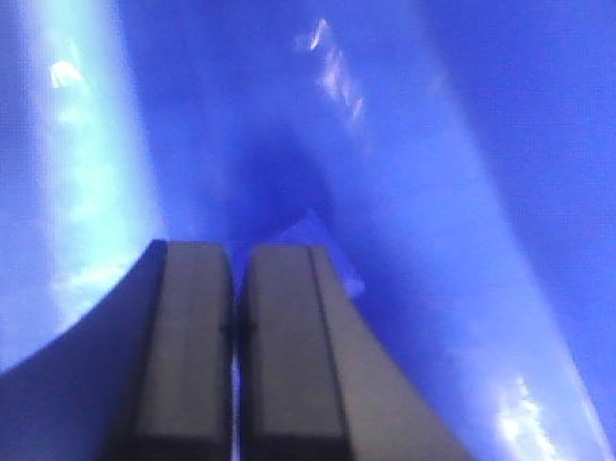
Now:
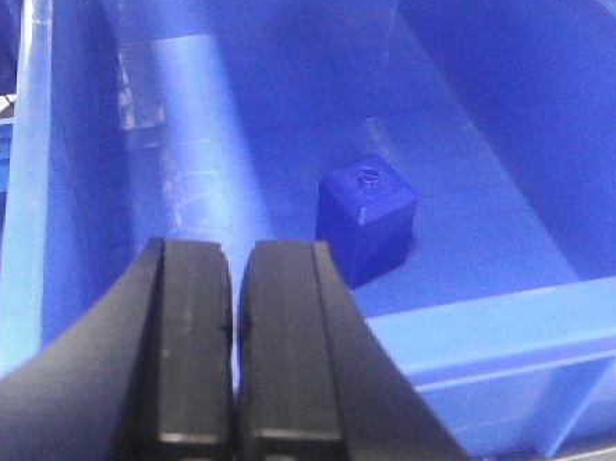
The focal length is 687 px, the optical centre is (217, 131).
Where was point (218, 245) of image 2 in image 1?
moved
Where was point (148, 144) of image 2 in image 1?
[4, 119]
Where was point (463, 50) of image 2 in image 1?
out of view
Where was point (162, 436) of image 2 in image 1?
moved
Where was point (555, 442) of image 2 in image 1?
out of view
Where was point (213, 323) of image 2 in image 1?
on the gripper
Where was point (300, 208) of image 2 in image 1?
[210, 228]
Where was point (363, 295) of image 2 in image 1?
hidden
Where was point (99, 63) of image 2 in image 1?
out of view
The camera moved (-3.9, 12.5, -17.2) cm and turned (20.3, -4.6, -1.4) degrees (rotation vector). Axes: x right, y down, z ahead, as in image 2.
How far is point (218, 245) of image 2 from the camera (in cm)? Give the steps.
Match in image 1: it moved, so can't triangulate
Depth ≈ 12.0 cm
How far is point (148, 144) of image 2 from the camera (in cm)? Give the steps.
Match in image 1: (4, 119)
Lens distortion: small
With the camera's turn undone = (4, 119) rotated by (-20.3, 4.6, 1.4) degrees = (51, 364)
Shift in y = 364 − 144 = 220 px
Pixels from centre = 364 − 131 = 233 px
Depth = (focal length × move down − pixels from centre × move ahead) / shift = (687 × 12.5 − 233 × (-17.2)) / 220 = (8587.5 − (-4007.6)) / 220 = 12595.1 / 220 = 57.3 cm
